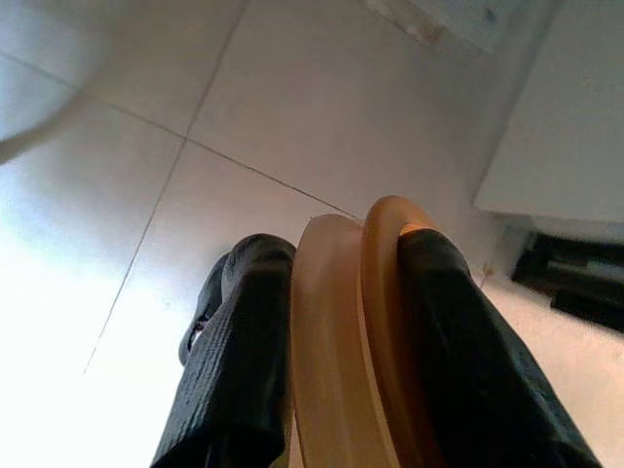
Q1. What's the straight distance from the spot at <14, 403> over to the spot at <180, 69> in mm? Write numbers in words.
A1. five hundred forty-eight millimetres

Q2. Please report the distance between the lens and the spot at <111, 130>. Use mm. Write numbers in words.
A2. five hundred fifty-seven millimetres

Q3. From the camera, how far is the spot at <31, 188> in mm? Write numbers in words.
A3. five hundred forty-eight millimetres

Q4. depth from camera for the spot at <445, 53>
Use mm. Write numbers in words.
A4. six hundred forty-four millimetres

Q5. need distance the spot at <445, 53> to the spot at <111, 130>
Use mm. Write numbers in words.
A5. five hundred thirty-two millimetres

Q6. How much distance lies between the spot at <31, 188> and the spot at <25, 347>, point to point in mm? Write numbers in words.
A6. two hundred thirty-three millimetres

